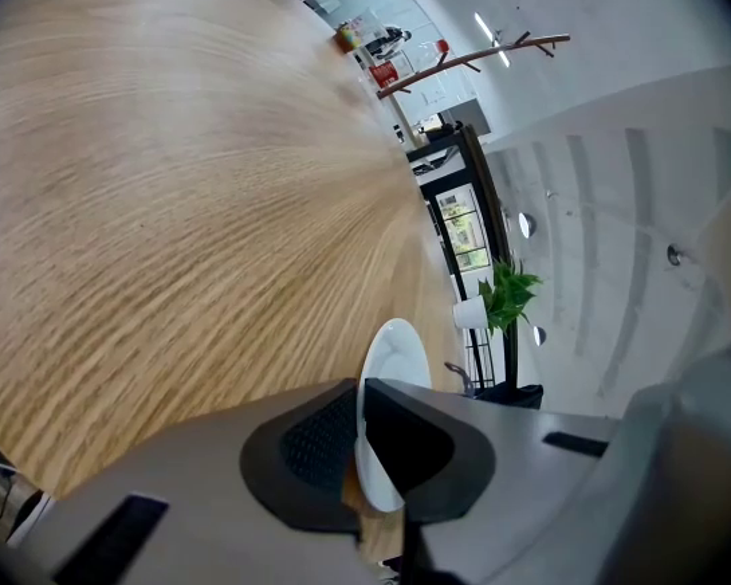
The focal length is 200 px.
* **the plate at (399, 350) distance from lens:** 6.9in
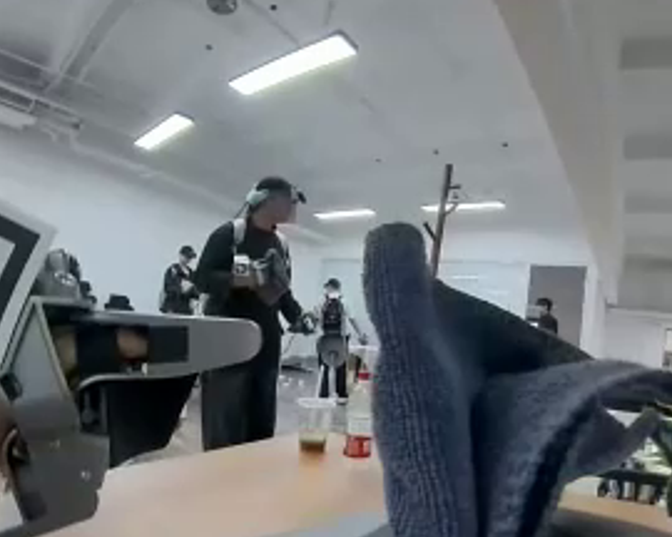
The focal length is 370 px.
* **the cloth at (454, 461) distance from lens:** 2.8in
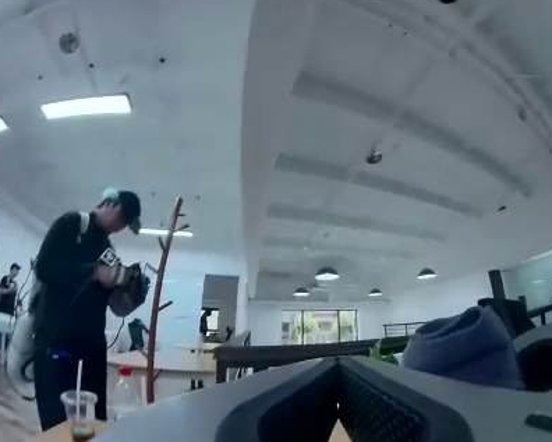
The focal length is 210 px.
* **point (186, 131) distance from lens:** 128.0in
